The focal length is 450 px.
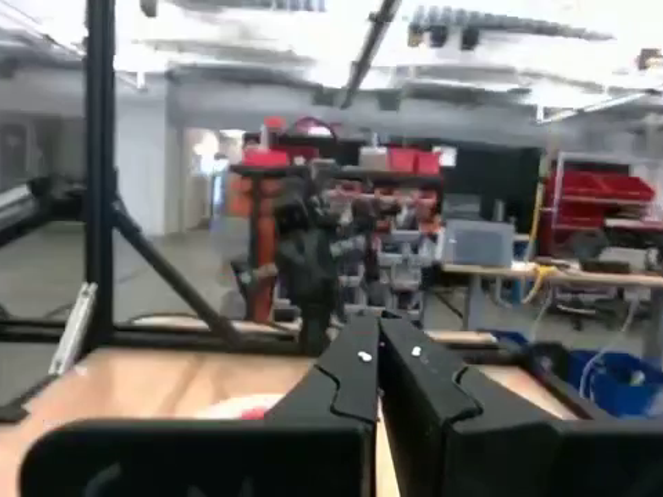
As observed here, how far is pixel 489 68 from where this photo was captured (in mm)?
4299

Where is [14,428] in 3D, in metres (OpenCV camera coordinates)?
(-0.347, 0.197, 0.484)

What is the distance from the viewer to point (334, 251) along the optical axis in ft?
1.966

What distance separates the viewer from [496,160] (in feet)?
12.189

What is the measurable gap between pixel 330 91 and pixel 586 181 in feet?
8.027

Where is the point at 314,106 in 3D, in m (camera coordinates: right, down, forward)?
(-0.172, -1.405, 4.442)

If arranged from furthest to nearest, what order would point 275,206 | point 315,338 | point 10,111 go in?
point 10,111, point 315,338, point 275,206

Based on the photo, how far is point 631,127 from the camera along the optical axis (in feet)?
14.544

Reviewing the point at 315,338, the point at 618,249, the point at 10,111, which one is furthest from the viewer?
the point at 10,111

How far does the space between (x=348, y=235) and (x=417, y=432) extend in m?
0.541

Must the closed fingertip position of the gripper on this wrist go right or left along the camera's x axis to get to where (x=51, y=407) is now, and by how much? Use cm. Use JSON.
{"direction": "left", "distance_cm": 34.7}

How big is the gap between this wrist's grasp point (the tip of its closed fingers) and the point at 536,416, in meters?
0.054

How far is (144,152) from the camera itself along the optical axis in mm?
4444

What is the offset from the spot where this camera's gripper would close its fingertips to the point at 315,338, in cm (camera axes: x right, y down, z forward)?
(-3.7, 12.8, 61.7)

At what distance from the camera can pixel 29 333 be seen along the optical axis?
2.329ft

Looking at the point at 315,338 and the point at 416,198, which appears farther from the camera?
the point at 416,198

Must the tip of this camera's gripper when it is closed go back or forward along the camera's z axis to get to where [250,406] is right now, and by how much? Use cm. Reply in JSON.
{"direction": "forward", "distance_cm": 42.7}

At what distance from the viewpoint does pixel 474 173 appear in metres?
3.693

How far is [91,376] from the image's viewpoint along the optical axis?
617 mm

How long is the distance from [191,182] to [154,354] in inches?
158.88

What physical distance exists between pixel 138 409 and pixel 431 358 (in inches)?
21.97

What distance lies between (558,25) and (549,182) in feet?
4.115

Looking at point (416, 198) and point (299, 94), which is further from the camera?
point (299, 94)

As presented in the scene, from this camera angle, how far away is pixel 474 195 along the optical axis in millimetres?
3649

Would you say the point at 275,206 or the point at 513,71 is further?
the point at 513,71

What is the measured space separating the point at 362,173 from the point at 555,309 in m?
2.414

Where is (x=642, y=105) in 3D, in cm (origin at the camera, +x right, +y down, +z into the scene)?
(310.1, -142.4, 441.0)
